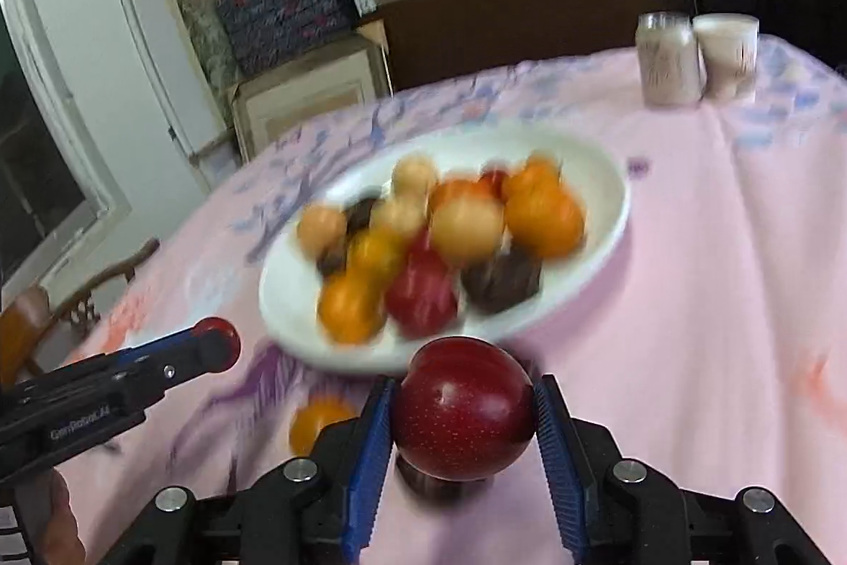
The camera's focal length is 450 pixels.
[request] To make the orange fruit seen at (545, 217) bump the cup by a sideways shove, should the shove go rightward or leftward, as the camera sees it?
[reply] Rightward.
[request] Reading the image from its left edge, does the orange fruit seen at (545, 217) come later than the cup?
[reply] No.
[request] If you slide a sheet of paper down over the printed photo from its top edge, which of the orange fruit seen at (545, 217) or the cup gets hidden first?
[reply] The cup.
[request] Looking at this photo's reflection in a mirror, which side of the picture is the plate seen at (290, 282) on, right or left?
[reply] Right.
